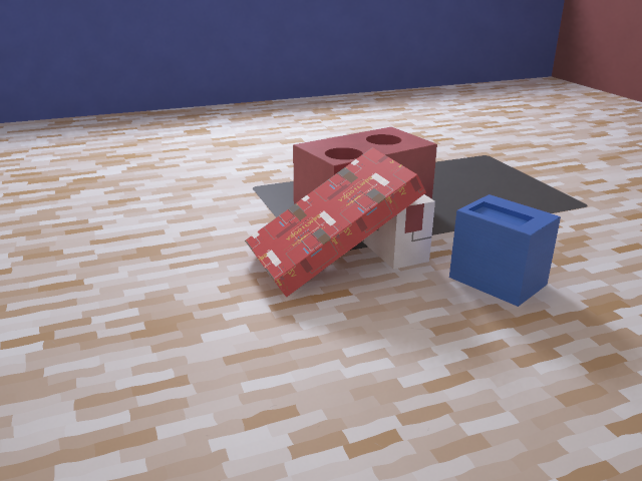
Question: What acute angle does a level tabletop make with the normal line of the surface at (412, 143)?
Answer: 89 degrees

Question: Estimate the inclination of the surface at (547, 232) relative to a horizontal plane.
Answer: 90 degrees

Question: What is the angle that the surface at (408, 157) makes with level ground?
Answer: 90 degrees

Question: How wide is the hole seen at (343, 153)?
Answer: 4.0 cm

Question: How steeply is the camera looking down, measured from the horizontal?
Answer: 26 degrees

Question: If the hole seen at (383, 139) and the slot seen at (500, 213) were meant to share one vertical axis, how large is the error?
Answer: 19.4 cm

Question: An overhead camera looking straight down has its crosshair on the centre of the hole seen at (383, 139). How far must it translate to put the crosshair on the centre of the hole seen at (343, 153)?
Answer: 6.8 cm

